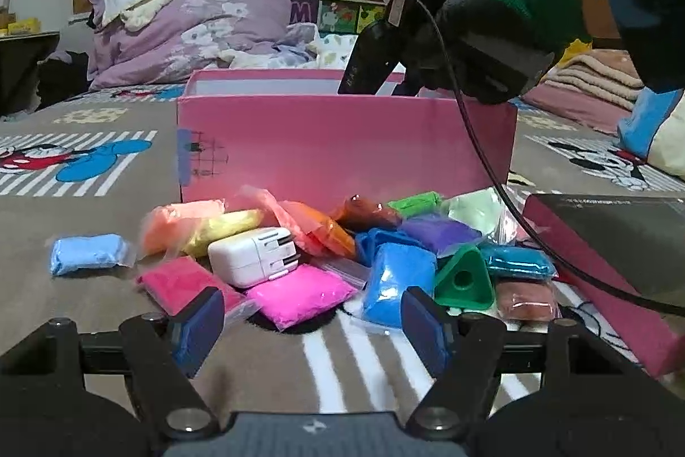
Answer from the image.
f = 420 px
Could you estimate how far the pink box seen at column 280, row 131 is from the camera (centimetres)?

28.6 centimetres, roughly.

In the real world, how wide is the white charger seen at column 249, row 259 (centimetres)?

Best guess: 3.1 centimetres.

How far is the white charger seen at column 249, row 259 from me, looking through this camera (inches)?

It's 9.3 inches away.

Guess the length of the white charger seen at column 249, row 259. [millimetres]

Roughly 51 millimetres at its longest.

